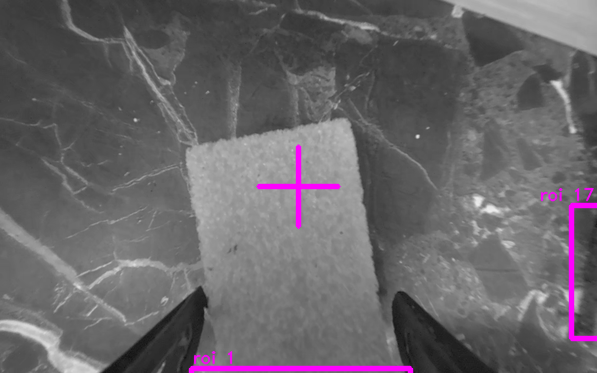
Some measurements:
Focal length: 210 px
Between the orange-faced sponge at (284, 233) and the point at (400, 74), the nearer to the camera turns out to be the orange-faced sponge at (284, 233).
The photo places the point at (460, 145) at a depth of 0.105 m.
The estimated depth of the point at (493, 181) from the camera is 0.105 m.
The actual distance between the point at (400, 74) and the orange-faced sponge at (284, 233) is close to 0.092 m.
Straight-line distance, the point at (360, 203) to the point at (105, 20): 0.148 m.
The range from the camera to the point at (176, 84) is 0.103 m.
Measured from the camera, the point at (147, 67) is 0.103 m away.
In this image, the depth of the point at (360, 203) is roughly 0.088 m.
